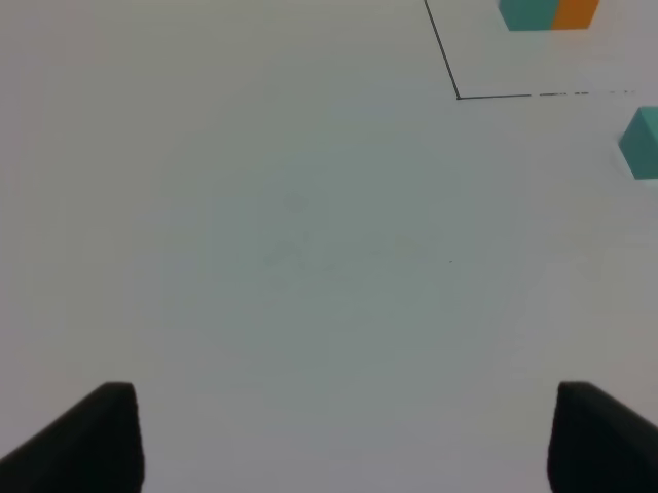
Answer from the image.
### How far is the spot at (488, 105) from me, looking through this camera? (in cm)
53.9 cm from the camera.

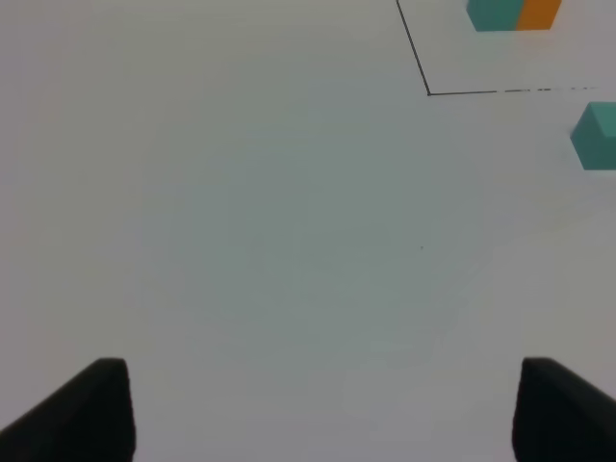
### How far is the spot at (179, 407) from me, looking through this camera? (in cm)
34.4 cm from the camera.

